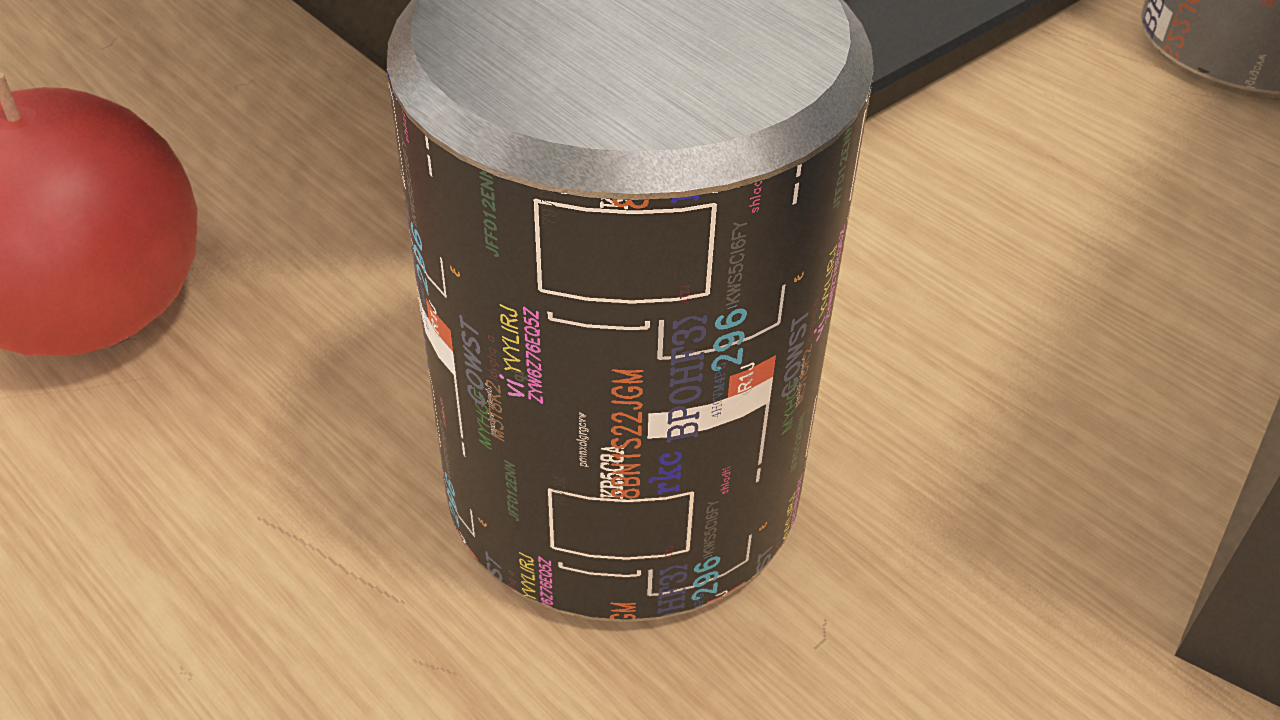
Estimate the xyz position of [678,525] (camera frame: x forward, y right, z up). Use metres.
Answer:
(0.224, 0.007, -0.029)

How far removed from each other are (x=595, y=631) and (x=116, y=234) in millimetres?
128

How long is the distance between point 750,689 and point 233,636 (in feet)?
0.32

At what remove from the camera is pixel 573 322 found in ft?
0.62

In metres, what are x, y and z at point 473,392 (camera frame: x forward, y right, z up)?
(0.213, -0.028, -0.005)

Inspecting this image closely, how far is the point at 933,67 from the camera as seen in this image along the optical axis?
0.37m

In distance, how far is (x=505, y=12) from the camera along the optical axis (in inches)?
7.67

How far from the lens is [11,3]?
1.323 feet

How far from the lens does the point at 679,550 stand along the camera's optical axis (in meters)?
0.23

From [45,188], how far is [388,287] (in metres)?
0.08

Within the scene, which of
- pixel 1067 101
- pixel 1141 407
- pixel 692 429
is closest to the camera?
pixel 692 429

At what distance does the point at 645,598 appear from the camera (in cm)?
23.8

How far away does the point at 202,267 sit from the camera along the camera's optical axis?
0.32 metres

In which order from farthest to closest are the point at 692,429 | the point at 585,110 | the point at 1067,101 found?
the point at 1067,101, the point at 692,429, the point at 585,110

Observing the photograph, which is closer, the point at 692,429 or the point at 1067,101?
the point at 692,429

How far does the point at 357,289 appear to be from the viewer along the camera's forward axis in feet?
1.03

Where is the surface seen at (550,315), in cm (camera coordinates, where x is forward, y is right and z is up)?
(18.9, -1.3, 0.7)

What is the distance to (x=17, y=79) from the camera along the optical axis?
374 millimetres

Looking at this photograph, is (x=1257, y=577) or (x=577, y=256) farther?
(x=1257, y=577)

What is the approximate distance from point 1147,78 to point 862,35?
226 millimetres

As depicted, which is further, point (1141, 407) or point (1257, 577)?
point (1141, 407)

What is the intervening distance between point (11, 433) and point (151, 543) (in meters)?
0.05

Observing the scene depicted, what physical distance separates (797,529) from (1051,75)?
0.636ft
